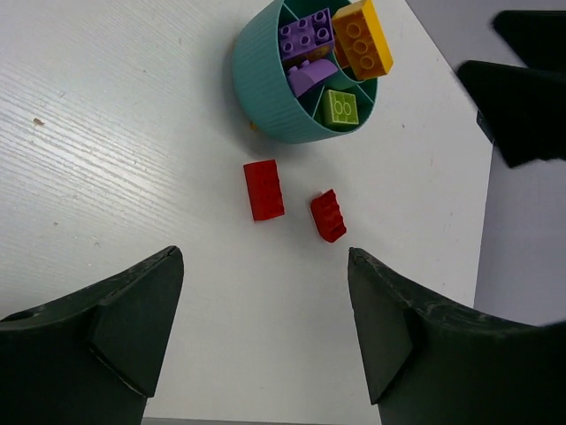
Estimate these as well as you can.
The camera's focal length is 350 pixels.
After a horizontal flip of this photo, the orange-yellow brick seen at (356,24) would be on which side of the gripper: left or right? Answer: left
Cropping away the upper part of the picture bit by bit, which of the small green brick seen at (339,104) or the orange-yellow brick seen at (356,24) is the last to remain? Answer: the small green brick
